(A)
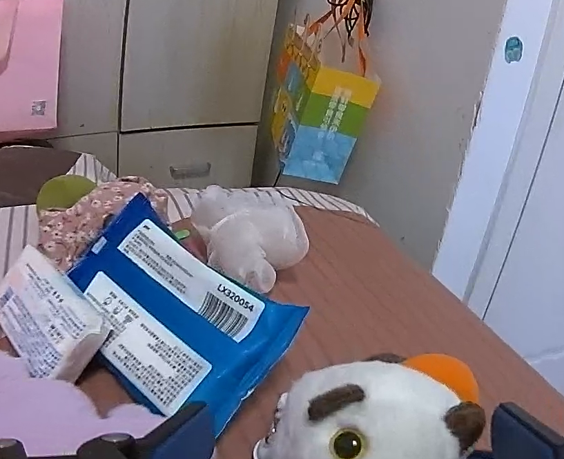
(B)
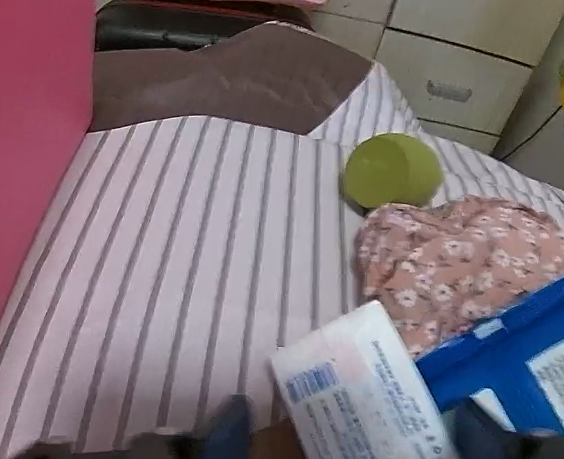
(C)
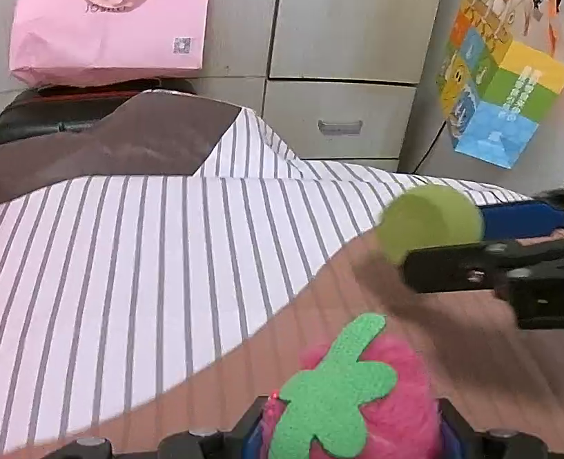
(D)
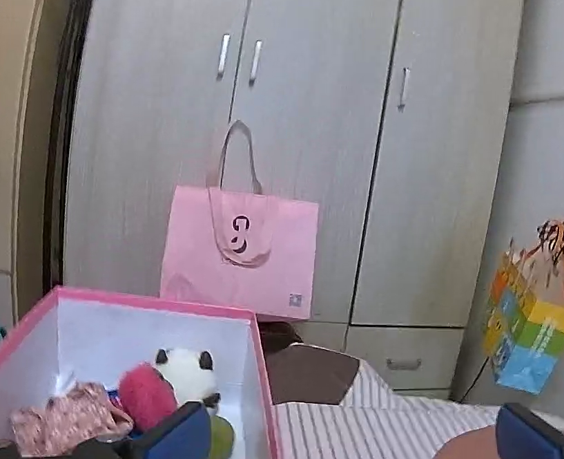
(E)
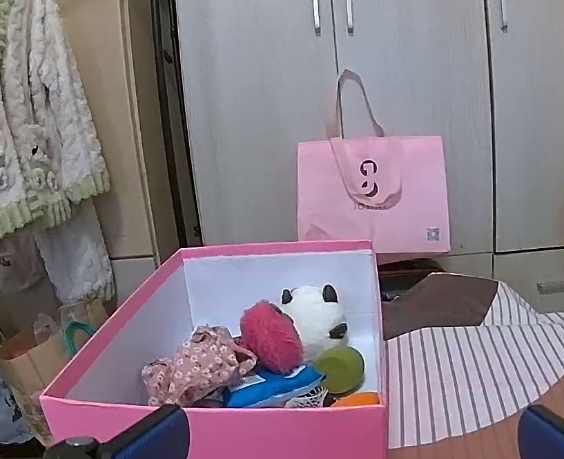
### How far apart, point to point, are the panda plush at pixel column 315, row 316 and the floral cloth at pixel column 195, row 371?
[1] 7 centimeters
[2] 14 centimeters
2

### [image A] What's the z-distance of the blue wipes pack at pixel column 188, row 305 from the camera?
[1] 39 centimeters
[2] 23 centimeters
2

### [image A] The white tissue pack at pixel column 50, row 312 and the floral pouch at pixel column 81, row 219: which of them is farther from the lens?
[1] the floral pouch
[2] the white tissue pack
1

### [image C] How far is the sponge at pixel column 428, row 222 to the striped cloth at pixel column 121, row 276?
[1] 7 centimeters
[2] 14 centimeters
2

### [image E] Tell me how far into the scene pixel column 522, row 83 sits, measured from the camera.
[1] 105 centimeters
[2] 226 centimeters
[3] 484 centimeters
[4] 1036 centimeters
1

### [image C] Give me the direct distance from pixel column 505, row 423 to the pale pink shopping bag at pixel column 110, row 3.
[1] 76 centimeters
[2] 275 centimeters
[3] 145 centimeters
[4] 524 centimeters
1

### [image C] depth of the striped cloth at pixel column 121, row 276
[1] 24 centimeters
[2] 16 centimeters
1

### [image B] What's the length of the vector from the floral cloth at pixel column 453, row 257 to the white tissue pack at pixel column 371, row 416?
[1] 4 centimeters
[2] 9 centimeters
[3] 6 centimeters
3

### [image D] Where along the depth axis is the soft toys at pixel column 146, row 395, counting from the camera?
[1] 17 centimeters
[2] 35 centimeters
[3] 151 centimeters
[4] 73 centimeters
2

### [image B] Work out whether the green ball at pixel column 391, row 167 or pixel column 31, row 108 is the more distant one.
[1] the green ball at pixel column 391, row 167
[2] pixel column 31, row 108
1

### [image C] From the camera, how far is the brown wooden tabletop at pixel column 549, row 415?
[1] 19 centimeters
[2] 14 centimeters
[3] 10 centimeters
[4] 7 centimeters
1

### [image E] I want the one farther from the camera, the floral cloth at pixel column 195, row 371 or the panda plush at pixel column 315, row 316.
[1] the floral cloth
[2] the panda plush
2

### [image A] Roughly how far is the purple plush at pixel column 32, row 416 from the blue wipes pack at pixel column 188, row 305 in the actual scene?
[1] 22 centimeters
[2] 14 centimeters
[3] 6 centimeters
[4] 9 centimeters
4

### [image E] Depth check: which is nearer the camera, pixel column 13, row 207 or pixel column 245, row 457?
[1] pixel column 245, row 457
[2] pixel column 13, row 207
1

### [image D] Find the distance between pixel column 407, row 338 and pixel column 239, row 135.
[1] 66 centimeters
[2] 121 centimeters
1

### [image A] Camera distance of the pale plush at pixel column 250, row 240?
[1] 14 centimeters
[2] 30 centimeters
2

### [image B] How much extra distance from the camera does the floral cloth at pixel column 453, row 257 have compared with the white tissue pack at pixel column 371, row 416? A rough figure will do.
3 centimeters

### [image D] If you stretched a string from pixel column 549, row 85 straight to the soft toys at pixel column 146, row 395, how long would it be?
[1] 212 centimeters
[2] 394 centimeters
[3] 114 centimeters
3

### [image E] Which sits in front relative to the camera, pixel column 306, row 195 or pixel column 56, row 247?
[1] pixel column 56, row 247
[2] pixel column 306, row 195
2

